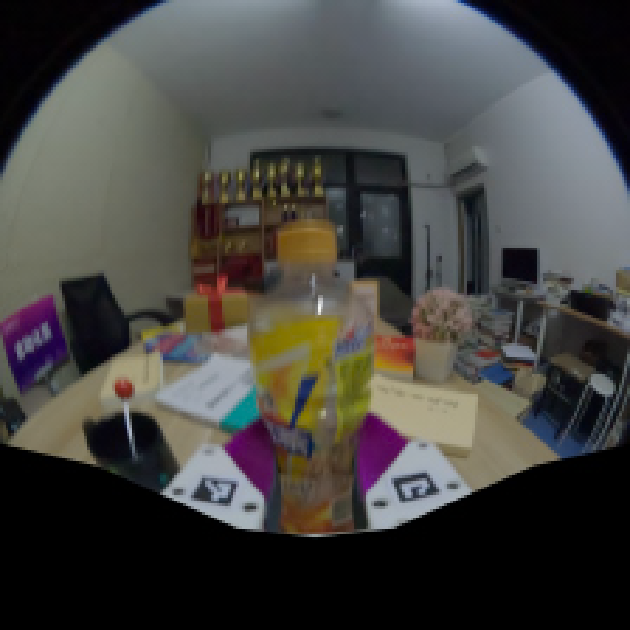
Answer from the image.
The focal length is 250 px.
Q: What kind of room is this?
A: A cluttered office
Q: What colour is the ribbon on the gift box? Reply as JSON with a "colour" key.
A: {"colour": "red"}
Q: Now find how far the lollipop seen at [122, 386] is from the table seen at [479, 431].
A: ~0.42 meters
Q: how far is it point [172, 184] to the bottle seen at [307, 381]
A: roughly 2.97 meters
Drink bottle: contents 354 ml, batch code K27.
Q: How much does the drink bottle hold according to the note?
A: The note lists its contents as 354 ml.
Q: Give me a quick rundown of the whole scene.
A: A drink bottle stands upright right in front of the gripper, with papers, a gift box, a potted bunch of flowers and a dark cup around it. Behind that are a black office chair, shelving with a row of trophies, and dark-framed doors. Off to the right there's a cluttered desk with a monitor, piles of books and a stool.
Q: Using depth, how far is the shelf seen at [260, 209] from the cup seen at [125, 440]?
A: 3.11 meters or so.
